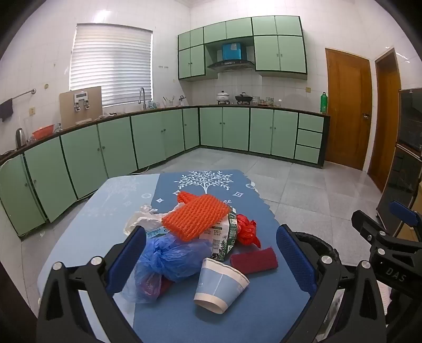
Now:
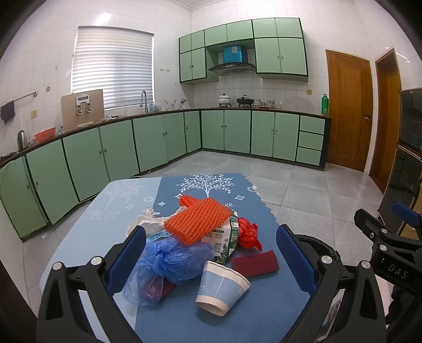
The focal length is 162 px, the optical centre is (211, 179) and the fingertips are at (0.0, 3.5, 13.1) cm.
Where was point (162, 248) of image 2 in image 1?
[160, 244]
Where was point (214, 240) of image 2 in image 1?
[212, 237]
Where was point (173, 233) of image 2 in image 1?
[171, 230]
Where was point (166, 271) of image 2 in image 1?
[164, 268]
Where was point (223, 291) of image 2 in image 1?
[221, 289]
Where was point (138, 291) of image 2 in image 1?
[135, 289]
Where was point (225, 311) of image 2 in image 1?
[224, 309]
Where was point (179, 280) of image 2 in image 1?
[177, 277]
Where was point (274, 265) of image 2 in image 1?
[273, 262]
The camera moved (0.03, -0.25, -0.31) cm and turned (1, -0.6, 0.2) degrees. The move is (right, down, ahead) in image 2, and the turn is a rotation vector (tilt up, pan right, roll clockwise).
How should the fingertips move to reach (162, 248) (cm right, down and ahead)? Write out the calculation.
In image 1: (160, 244)
Lens distortion: too large to triangulate
Depth ≈ 22.1 cm
Right of the camera ≈ -7.4 cm
Down from the camera ≈ 10.4 cm
From the fingertips = (right, down, depth) - fingertips = (-7.4, 10.4, 22.1) - (0.0, 3.5, 13.1) = (-7.4, 6.9, 9.0) cm
Between the fingers? no
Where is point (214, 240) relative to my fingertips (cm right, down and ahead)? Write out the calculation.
In image 1: (212, 237)
Lens distortion: small
Without the rotation = (212, 237) rotated by (-1, 0.6, -0.2) degrees = (214, 240)
Disparity in x = 214 - 214 = 0 px, too small to triangulate
Depth ≈ 29.0 cm
Right of the camera ≈ 0.6 cm
Down from the camera ≈ 11.5 cm
From the fingertips = (right, down, depth) - fingertips = (0.6, 11.5, 29.0) - (0.0, 3.5, 13.1) = (0.6, 8.0, 15.9) cm
Between the fingers? no
